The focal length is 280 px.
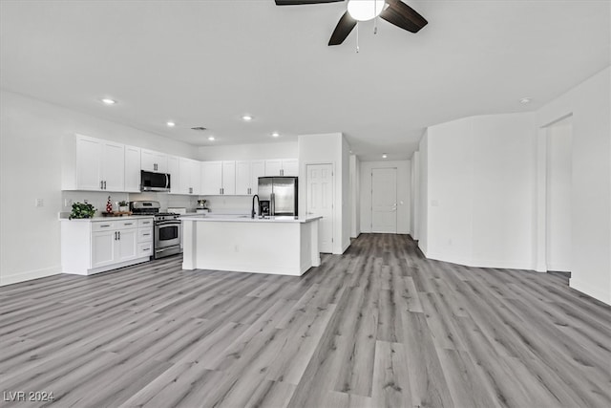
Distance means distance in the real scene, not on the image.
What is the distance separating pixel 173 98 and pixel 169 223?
2844 mm

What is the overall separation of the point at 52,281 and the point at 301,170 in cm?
472

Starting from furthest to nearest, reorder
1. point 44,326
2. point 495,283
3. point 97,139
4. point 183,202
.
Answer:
1. point 183,202
2. point 97,139
3. point 495,283
4. point 44,326

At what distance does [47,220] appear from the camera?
14.5ft

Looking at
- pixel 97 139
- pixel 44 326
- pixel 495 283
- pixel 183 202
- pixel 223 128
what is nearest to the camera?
pixel 44 326

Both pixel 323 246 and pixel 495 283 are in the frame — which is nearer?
pixel 495 283

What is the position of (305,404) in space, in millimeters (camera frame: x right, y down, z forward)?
(-3, 1132, 1596)

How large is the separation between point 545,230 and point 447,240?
4.86 feet

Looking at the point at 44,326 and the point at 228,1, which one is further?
the point at 44,326

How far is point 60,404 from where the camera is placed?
5.21 feet

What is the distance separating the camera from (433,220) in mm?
5699

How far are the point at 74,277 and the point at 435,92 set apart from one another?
235 inches

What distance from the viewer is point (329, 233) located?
6.35m

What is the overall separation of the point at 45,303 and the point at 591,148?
6.73 m

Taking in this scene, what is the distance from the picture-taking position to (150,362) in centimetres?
202

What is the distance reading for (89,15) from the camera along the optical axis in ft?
7.57

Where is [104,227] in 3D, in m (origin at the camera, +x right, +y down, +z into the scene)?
(-3.33, 0.40, 4.68)

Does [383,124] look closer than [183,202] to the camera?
Yes

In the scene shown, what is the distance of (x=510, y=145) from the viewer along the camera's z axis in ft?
15.9

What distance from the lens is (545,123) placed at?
446 centimetres

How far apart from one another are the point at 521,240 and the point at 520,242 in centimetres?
4

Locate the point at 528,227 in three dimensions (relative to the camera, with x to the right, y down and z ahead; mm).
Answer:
(3788, 406, 4801)

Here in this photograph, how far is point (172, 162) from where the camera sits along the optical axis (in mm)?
6555
